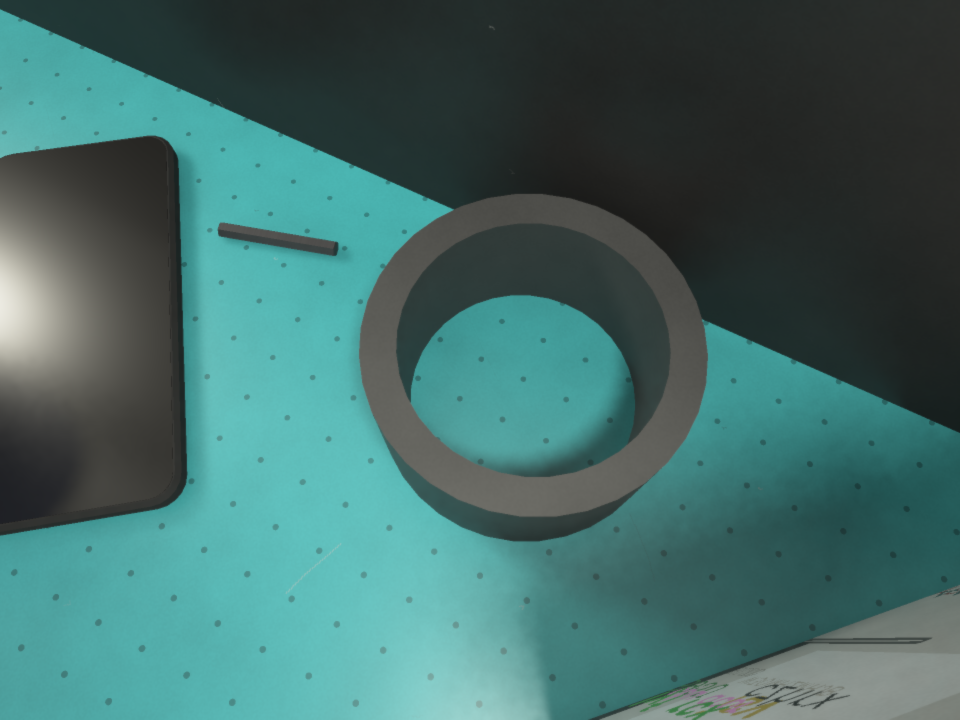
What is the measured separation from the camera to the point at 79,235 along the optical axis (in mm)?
259

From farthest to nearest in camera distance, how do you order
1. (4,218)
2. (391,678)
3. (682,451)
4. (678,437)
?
(4,218)
(682,451)
(391,678)
(678,437)

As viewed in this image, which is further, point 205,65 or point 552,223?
point 205,65

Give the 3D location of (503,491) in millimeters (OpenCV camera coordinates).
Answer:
(6, 34, 187)

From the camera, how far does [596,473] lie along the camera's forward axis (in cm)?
18.9

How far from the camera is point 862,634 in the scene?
195 mm

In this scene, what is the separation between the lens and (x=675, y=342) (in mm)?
202

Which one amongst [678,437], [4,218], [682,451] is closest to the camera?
[678,437]

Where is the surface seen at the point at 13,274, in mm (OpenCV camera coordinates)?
(-162, -30, 253)

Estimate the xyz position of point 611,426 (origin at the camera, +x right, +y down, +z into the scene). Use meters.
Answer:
(0.044, 0.022, 0.243)

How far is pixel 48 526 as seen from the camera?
0.227 metres

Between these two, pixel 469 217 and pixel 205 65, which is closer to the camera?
pixel 469 217

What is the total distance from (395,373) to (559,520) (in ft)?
0.193

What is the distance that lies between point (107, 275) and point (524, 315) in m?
0.146

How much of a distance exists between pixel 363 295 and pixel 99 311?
3.51 inches

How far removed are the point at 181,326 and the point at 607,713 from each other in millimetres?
185

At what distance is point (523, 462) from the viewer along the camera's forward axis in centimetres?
23.8

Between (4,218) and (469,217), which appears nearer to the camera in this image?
(469,217)

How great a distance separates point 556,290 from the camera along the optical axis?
0.252m

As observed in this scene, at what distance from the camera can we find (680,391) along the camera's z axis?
0.197 metres

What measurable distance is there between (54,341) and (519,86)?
17.4cm

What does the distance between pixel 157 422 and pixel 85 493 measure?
0.029 metres

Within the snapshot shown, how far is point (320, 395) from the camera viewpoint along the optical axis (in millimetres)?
246
